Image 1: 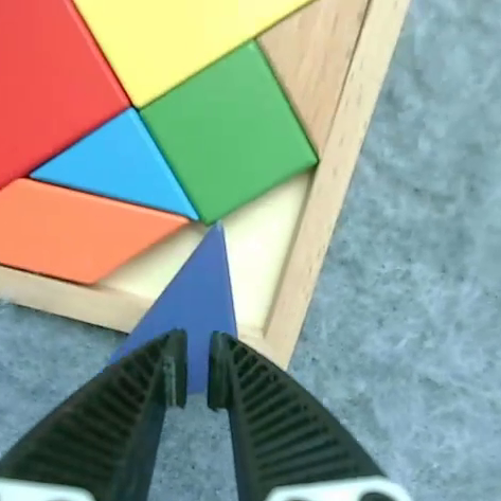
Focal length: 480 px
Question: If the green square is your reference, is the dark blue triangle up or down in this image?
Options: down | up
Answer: down

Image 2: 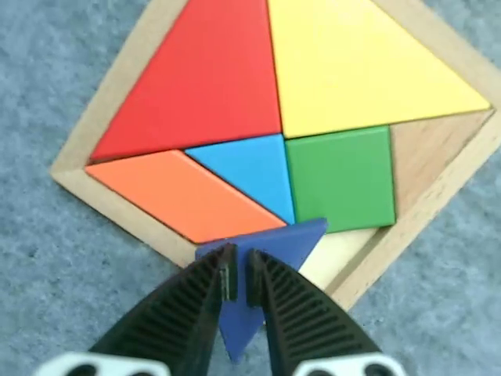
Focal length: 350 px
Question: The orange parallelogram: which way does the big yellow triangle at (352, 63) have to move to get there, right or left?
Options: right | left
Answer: left

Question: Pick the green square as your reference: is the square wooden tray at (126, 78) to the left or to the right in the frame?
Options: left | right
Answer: left

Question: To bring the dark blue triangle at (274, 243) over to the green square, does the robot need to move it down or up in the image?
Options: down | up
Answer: up

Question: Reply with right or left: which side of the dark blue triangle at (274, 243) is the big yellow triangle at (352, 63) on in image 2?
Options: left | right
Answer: right

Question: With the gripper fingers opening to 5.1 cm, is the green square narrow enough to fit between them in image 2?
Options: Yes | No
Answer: Yes

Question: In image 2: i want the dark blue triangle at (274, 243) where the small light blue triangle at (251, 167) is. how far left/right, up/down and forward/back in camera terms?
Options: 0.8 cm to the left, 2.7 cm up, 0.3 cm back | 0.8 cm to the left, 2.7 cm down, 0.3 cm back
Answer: 0.8 cm to the left, 2.7 cm up, 0.3 cm back

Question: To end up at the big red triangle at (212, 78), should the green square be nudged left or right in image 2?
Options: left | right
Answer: left

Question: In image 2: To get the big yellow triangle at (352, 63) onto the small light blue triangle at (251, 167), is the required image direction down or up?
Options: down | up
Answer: down

